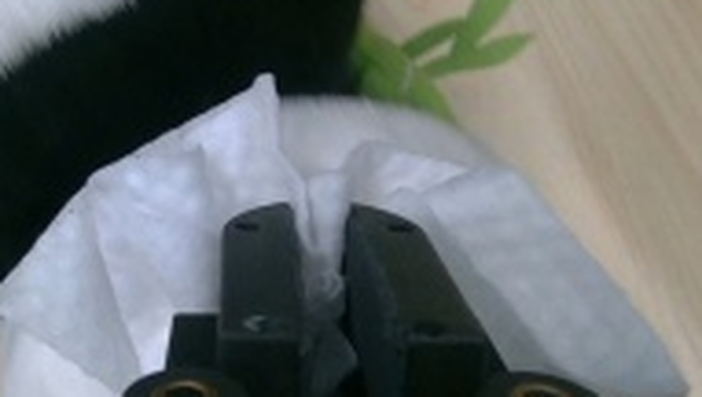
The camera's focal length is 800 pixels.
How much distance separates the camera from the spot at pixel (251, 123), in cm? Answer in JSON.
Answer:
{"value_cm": 10.9}
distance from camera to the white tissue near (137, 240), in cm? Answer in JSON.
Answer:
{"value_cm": 10.2}
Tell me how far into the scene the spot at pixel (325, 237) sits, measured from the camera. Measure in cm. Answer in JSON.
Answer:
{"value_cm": 10.3}
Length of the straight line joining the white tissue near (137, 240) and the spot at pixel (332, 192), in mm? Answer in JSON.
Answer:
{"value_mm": 26}
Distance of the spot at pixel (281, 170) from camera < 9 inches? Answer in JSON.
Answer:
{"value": true}
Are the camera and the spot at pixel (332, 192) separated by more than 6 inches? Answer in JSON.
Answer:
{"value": false}
